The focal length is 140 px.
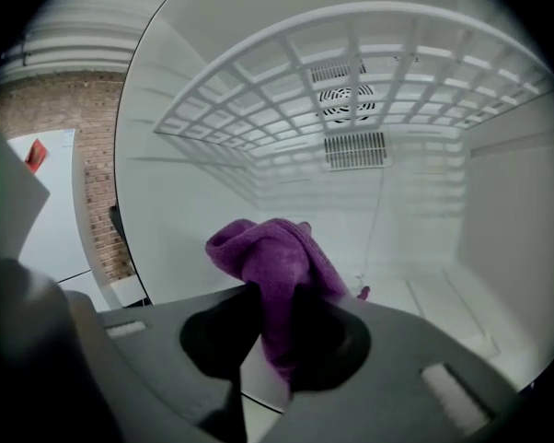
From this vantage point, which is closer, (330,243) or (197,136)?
(197,136)

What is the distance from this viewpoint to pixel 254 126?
13.7 cm

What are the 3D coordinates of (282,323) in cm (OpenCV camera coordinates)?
(0.4, 7.1, 8.5)

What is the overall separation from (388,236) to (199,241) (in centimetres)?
26.0

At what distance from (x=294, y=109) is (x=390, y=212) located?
18.2cm

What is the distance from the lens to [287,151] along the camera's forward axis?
212 millimetres

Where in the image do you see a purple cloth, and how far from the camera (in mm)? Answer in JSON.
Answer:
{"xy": [278, 271], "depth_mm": 86}

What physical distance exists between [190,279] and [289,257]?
0.130 m

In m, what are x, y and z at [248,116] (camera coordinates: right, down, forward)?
(-0.027, -0.101, 0.113)

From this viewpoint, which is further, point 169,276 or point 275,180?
point 275,180

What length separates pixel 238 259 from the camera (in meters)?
0.096

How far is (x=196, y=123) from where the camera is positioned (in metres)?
0.107

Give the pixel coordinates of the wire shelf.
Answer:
(347, 86)

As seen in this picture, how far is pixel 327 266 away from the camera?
0.299 ft

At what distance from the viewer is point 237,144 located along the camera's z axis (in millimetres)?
186

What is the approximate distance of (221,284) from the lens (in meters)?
0.182

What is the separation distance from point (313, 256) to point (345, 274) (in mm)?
164

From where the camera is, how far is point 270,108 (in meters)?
0.102

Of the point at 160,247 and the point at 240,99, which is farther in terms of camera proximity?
the point at 240,99
